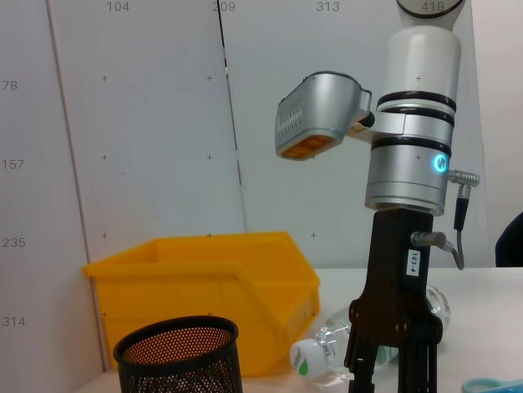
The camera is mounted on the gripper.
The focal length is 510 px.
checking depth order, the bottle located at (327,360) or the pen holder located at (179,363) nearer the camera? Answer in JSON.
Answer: {"value": "pen holder"}
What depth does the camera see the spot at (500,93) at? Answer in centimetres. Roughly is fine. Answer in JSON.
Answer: {"value_cm": 185}
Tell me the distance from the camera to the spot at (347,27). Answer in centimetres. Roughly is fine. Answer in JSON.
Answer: {"value_cm": 83}
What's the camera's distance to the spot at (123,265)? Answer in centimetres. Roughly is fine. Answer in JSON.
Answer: {"value_cm": 52}
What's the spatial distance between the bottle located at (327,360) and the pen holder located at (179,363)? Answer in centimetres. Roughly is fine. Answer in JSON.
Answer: {"value_cm": 19}
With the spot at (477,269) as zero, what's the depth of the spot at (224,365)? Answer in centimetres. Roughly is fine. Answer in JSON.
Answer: {"value_cm": -45}
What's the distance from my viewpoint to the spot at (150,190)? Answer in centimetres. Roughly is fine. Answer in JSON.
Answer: {"value_cm": 67}
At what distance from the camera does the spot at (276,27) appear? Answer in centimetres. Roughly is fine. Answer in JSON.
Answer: {"value_cm": 86}
